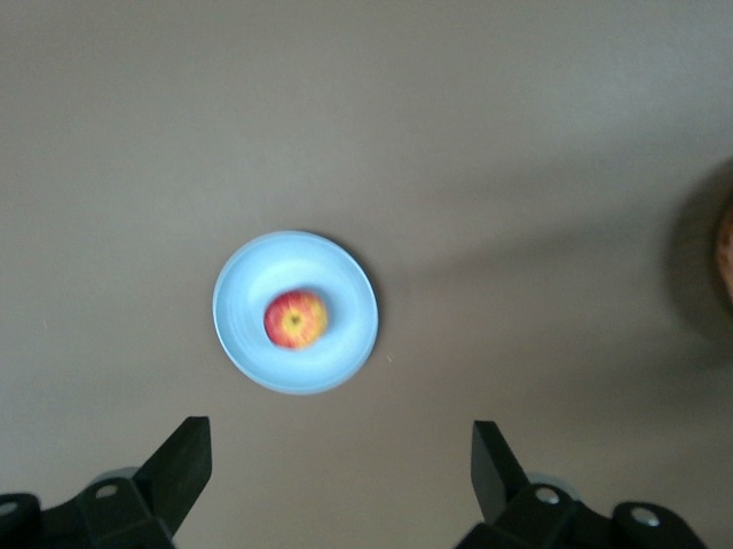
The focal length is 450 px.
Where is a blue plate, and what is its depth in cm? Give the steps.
Location: (278, 263)
Endpoints: (213, 312), (377, 312)
Size in the image = 377 − 213 = 164 px
Actual size ≈ 20.0 cm
Distance from the camera = focal length × actual size ÷ size in the image = 450 × 20.0 ÷ 164 = 54.9 cm
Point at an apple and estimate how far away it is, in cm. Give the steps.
Location: (296, 319)
Endpoints: (265, 319), (326, 319)
Size in the image = 326 − 265 = 61 px
Actual size ≈ 6.8 cm
Distance from the camera = focal length × actual size ÷ size in the image = 450 × 6.8 ÷ 61 = 50.2 cm
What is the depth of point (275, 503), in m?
0.62
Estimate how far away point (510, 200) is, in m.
0.52
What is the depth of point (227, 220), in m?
0.54
